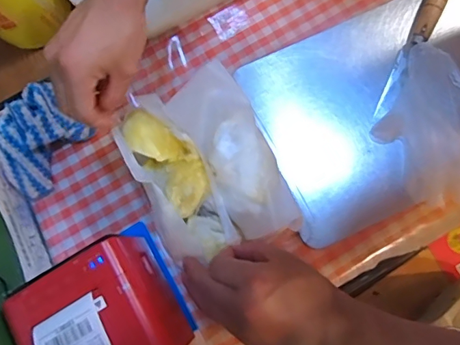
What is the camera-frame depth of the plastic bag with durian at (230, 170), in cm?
46.1
